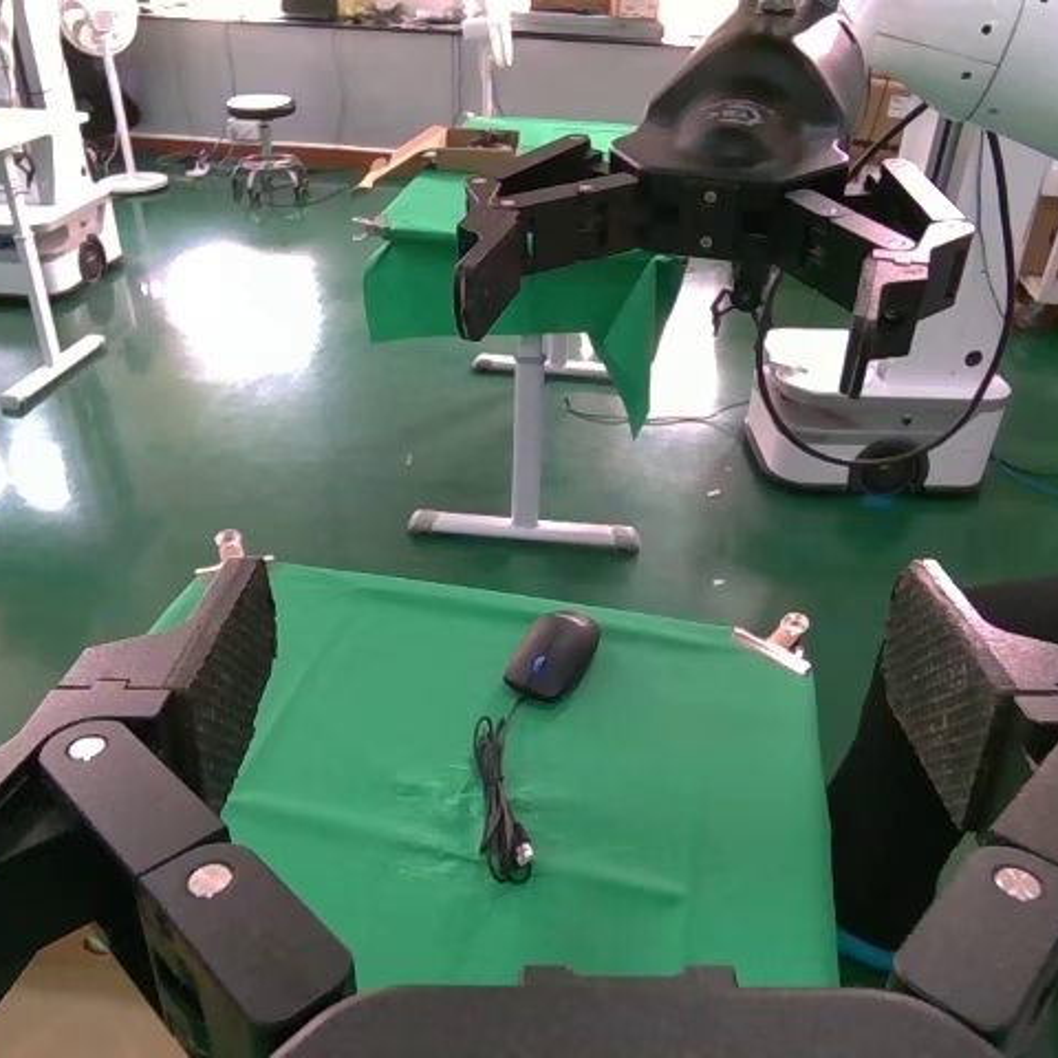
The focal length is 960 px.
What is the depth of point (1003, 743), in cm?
11.8
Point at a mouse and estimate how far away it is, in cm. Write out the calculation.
Location: (554, 653)
Edges: (525, 636), (584, 675)
Size in pixels = sqrt((584 - 525)^2 + (675 - 636)^2) = 71 px
Physical size ≈ 5.9 cm
Depth = focal length * physical size / size in pixels = 960 * 5.9 / 71 = 79.8 cm
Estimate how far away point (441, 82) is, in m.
4.477
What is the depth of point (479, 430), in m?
2.524
